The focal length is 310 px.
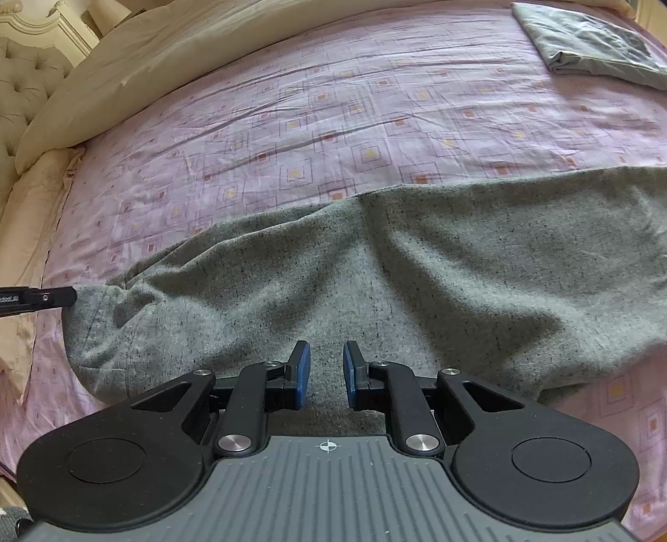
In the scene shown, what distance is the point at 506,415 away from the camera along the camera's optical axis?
0.200 feet

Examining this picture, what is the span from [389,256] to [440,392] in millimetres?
175

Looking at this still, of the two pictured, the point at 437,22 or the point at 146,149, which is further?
the point at 146,149

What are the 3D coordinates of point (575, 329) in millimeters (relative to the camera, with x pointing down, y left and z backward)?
(42, -178, -179)

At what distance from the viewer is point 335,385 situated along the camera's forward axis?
0.614ft

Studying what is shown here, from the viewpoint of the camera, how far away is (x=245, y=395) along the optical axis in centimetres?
7.5

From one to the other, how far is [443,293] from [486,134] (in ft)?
0.620

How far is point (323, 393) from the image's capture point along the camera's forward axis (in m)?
0.187

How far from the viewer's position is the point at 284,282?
253 millimetres

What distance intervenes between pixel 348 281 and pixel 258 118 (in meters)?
0.291

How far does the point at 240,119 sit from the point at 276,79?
4.00 inches

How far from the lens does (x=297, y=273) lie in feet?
0.835

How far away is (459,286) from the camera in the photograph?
226 mm

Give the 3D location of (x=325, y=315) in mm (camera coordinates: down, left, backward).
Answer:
(34, 6, -240)

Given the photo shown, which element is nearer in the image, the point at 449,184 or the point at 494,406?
the point at 494,406

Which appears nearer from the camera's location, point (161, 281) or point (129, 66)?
point (161, 281)

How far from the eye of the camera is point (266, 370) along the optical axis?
0.093 metres

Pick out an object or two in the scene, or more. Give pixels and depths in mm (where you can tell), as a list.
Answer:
- tufted headboard (19, 94)
- pink patterned bed sheet (331, 111): 359 mm
- cream duvet (203, 39): 500 mm
- folded grey garment (595, 43)
